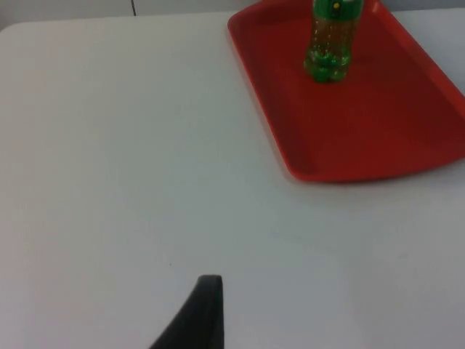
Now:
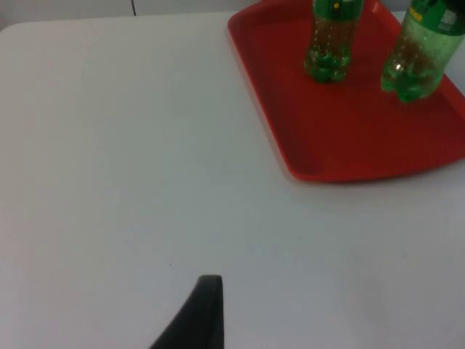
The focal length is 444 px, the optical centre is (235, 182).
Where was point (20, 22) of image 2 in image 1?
[20, 23]
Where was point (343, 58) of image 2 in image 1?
[343, 58]
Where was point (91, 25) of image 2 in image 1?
[90, 25]
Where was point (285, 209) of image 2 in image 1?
[285, 210]
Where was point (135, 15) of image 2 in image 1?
[135, 15]
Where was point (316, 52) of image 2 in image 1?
[316, 52]
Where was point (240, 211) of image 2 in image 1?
[240, 212]
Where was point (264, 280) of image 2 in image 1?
[264, 280]
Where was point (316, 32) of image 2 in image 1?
[316, 32]
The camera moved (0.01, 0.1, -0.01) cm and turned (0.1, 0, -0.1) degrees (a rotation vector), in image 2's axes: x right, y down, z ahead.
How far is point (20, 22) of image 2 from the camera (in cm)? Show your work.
Match in image 1: (20, 23)
Lens distortion: small
With the camera's turn undone = (20, 23) rotated by (-0.1, 0, 0.1) degrees = (20, 23)
Shift in y = 23 − 22 = 1 px, too small to triangulate
Estimated depth ≈ 71.5 cm
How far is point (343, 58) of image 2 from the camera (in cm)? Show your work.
Match in image 1: (343, 58)
Lens distortion: small
With the camera's turn undone = (343, 58) rotated by (-0.1, 0, 0.1) degrees = (343, 59)
Shift in y = 59 − 58 = 1 px, too small to triangulate
Estimated depth ≈ 58.5 cm
